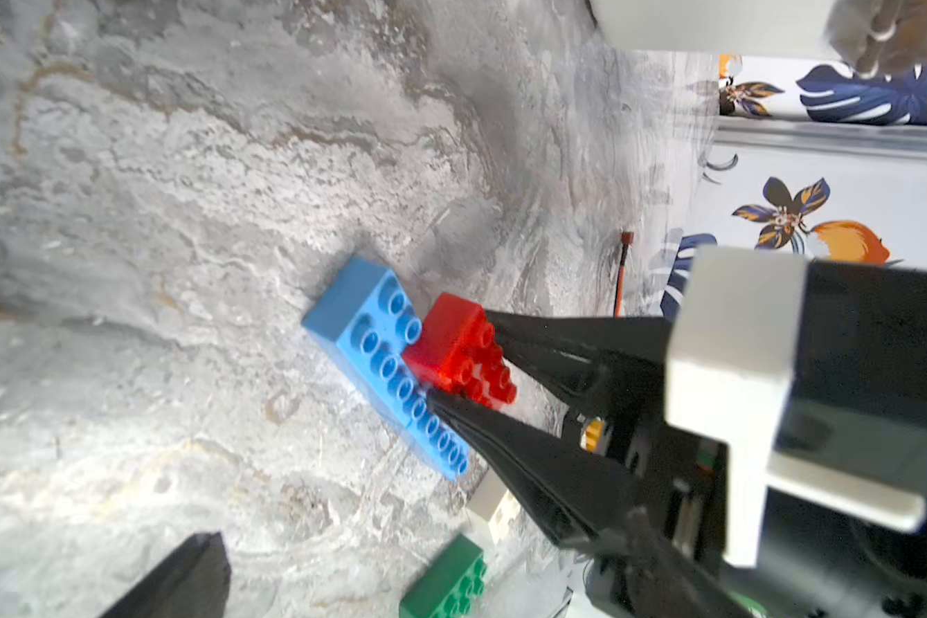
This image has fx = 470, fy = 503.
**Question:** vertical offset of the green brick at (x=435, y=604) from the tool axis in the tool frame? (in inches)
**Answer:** 7.2 inches down

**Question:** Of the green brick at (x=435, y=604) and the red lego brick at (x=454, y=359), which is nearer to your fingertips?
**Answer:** the red lego brick

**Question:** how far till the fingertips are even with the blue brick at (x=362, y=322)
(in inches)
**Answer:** 2.9 inches

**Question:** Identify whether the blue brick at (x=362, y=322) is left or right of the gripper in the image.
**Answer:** left

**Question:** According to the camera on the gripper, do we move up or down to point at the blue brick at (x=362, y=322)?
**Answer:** up

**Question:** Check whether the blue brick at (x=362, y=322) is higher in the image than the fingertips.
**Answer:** yes

